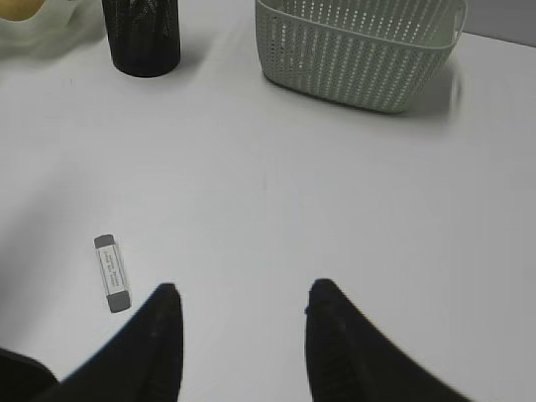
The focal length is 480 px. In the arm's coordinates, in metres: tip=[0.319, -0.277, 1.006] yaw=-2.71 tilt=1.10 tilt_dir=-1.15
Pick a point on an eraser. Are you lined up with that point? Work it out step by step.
Eraser: pixel (111, 274)
Where the gripper would land if it went straight down: below the picture
Error right in the picture: about -0.095 m
Error up in the picture: about 0.143 m
Picture right, in the arm's axes = (cos(yaw), sin(yaw)) = (cos(-2.71), sin(-2.71)) = (-0.908, -0.418)
Picture up, in the arm's axes = (-sin(yaw), cos(yaw)) = (0.418, -0.908)
Move = error right * picture right + error up * picture up = -0.095 * (-0.908, -0.418) + 0.143 * (0.418, -0.908) = (0.146, -0.090) m
Goal = tip + move = (0.319, -0.277) + (0.146, -0.090) = (0.465, -0.367) m
Length of the move = sqrt(0.146^2 + (-0.090)^2) = 0.172 m
Lined up (within 0.02 m)? 0.172 >= 0.02, so no
